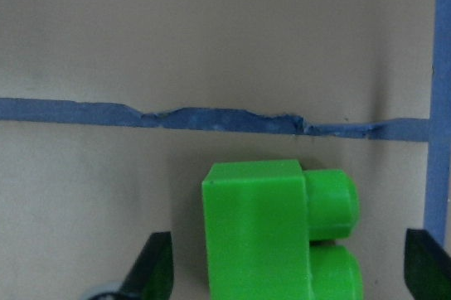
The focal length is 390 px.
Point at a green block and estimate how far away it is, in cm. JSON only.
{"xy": [266, 208], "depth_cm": 14.0}
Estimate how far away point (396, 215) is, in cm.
17.3
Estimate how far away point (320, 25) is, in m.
0.170
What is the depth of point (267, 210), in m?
0.140
